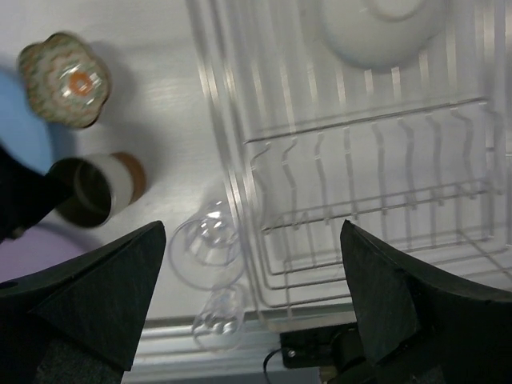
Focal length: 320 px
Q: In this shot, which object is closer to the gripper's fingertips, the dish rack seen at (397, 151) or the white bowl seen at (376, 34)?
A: the white bowl
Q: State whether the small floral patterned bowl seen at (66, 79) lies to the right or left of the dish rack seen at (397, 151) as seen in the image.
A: left
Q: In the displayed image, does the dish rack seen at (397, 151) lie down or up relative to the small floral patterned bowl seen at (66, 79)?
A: down
